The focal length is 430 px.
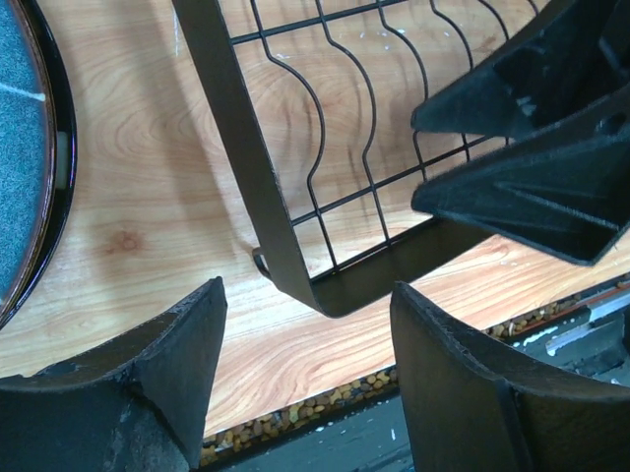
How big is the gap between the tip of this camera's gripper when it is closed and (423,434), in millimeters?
61

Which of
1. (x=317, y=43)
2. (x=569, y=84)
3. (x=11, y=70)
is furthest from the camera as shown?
(x=317, y=43)

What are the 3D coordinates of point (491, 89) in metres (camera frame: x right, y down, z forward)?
(0.090, -0.074, 0.216)

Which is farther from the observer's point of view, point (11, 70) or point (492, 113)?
point (492, 113)

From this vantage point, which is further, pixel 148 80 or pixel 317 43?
pixel 317 43

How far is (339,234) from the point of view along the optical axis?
0.256 m

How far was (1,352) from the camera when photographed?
18.7 cm

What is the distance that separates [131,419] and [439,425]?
65 mm

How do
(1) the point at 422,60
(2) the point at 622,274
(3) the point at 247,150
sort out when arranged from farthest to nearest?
(2) the point at 622,274 → (1) the point at 422,60 → (3) the point at 247,150

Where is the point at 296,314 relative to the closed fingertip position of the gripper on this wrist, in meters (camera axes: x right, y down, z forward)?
(-0.008, 0.027, 0.101)

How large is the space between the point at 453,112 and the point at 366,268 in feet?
0.318

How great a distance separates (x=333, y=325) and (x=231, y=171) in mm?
111

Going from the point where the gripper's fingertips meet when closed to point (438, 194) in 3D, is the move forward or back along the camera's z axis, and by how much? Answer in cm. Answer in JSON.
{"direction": "forward", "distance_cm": 3.5}

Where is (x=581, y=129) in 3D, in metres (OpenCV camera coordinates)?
(0.094, -0.038, 0.150)

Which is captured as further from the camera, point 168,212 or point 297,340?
point 297,340

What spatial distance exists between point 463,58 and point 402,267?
15.4 centimetres

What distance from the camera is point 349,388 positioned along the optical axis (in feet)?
0.918

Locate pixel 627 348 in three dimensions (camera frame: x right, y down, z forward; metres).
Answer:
(0.303, 0.110, 0.410)

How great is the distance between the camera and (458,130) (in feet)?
0.772

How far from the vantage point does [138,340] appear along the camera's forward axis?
0.090m

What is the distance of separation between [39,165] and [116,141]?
66 mm

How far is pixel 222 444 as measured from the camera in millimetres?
248

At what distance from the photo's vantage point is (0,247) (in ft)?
0.447

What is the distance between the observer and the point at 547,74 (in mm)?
207

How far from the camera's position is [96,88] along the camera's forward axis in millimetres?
192

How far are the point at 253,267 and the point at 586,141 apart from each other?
0.536 ft

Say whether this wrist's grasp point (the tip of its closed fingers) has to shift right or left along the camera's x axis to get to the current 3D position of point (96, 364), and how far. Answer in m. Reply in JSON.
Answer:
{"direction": "left", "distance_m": 0.037}
